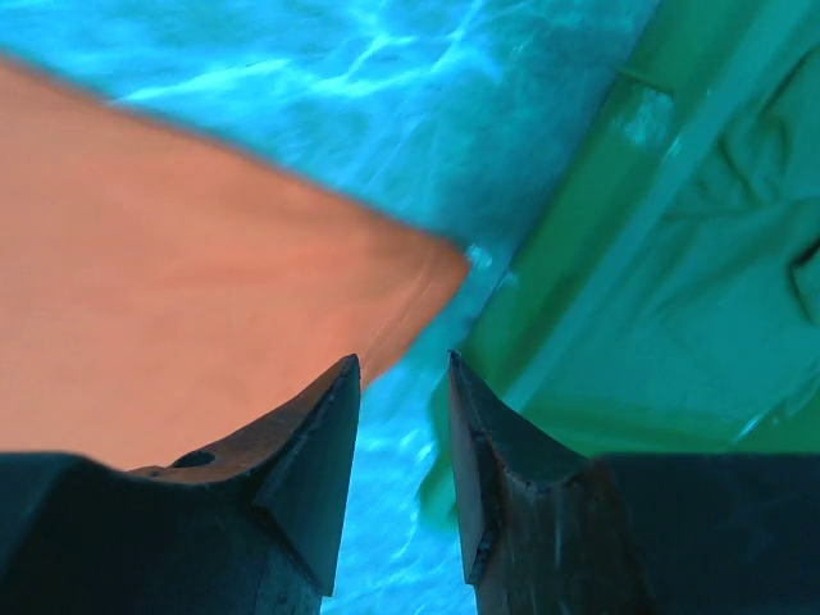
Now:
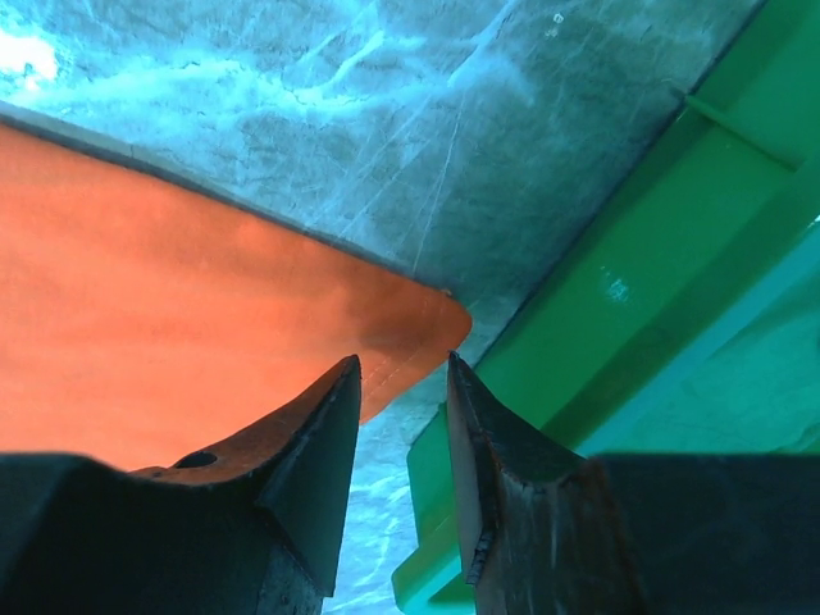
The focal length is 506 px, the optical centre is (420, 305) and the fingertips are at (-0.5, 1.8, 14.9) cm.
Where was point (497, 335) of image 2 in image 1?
[495, 284]
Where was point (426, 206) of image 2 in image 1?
[425, 169]
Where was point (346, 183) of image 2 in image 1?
[365, 151]
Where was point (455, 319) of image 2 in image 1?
[457, 267]
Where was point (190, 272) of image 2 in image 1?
[248, 226]
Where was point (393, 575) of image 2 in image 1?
[419, 487]
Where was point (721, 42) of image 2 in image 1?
[641, 27]
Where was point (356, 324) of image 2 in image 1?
[376, 272]
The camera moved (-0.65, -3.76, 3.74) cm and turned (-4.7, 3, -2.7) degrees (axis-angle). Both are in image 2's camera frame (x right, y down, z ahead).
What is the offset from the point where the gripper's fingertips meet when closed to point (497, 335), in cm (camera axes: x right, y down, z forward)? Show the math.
In image 1: (495, 284)
Lens distortion: small
Without the rotation = (495, 284) rotated by (4.7, -3, 2.7) degrees = (470, 245)
Disparity in y = 245 − 335 = -90 px
Pixels from centre = 245 − 305 = -60 px
Depth = (focal length × move down − pixels from centre × move ahead) / disparity = (506 × (-3.76) − (-60) × 3.74) / (-90) = (-1902.56 − (-224.4)) / (-90) = -1678.16 / (-90) = 18.6 cm
Right of the camera = (x − centre x) × depth / focal length = (497 − 420) × 18.6 / 506 = 2.8 cm
Down from the camera = (y − centre y) × depth / focal length = (335 − 305) × 18.6 / 506 = 1.1 cm
Offset = (right, down, depth) − fingertips = (2.8, 1.1, 18.6) − (-0.5, 1.8, 14.9) = (3.3, -0.7, 3.7) cm
Would the fingertips close on that exact spot? no
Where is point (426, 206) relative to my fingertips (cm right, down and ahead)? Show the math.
In image 1: (425, 169)
Lens distortion: small
Without the rotation = (425, 169) rotated by (4.7, -3, 2.7) degrees = (406, 123)
Disparity in y = 123 − 206 = -83 px
Pixels from centre = 123 − 305 = -182 px
Depth = (focal length × move down − pixels from centre × move ahead) / disparity = (506 × (-3.76) − (-182) × 3.74) / (-83) = (-1902.56 − (-680.68)) / (-83) = -1221.88 / (-83) = 14.7 cm
Right of the camera = (x − centre x) × depth / focal length = (426 − 420) × 14.7 / 506 = 0.2 cm
Down from the camera = (y − centre y) × depth / focal length = (206 − 305) × 14.7 / 506 = -2.9 cm
Offset = (right, down, depth) − fingertips = (0.2, -2.9, 14.7) − (-0.5, 1.8, 14.9) = (0.7, -4.7, -0.2) cm
Would the fingertips close on that exact spot? no
